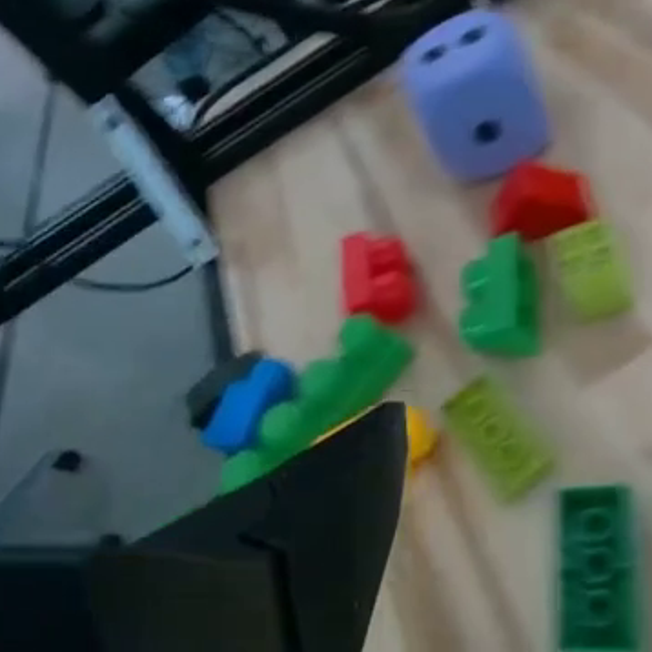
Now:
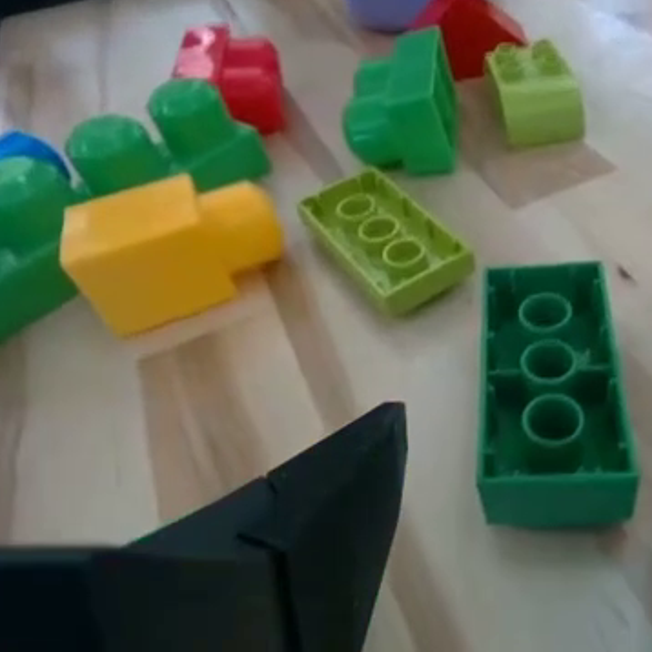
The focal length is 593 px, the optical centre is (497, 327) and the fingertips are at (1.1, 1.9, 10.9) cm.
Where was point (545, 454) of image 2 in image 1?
[594, 632]
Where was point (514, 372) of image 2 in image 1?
[578, 567]
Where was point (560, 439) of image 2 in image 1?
[603, 621]
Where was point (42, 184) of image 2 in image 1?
[298, 423]
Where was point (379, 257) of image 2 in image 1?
[494, 454]
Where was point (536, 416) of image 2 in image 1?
[590, 603]
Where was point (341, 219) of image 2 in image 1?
[468, 422]
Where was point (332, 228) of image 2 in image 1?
[463, 429]
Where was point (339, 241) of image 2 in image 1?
[468, 439]
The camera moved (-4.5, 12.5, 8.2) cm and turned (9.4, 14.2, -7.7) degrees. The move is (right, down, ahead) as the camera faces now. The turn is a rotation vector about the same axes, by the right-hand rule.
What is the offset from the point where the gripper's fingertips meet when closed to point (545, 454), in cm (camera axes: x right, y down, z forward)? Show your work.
Same point in image 1: (594, 632)
Lens distortion: small
Without the rotation = (594, 632) rotated by (-9.4, -14.2, 7.7) degrees = (395, 769)
Parallax in y = 769 - 454 = 315 px
Pixels from centre = 769 - 327 = 442 px
Depth = (focal length · move down - pixels from centre · move ahead) / parallax = (593 · 12.5 - 442 · 8.2) / 315 = (7412.5 - 3624.4) / 315 = 3788.1 / 315 = 12.0 cm
Right of the camera = (x - centre x) · depth / focal length = (545 - 497) · 12.0 / 593 = 1.0 cm
Down from the camera = (y - centre y) · depth / focal length = (454 - 327) · 12.0 / 593 = 2.6 cm
Offset = (right, down, depth) - fingertips = (1.0, 2.6, 12.0) - (1.1, 1.9, 10.9) = (-0.1, 0.7, 1.1) cm
Between the fingers? maybe
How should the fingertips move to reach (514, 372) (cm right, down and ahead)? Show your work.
Same point in image 1: (578, 567)
Lens distortion: small
Without the rotation = (578, 567) rotated by (-9.4, -14.2, 7.7) degrees = (388, 690)
Parallax in y = 690 - 372 = 318 px
Pixels from centre = 690 - 327 = 363 px
Depth = (focal length · move down - pixels from centre · move ahead) / parallax = (593 · 12.5 - 363 · 8.2) / 318 = (7412.5 - 2976.6) / 318 = 4435.9 / 318 = 13.9 cm
Right of the camera = (x - centre x) · depth / focal length = (514 - 497) · 13.9 / 593 = 0.4 cm
Down from the camera = (y - centre y) · depth / focal length = (372 - 327) · 13.9 / 593 = 1.1 cm
Offset = (right, down, depth) - fingertips = (0.4, 1.1, 13.9) - (1.1, 1.9, 10.9) = (-0.7, -0.8, 3.0) cm
Between the fingers? no
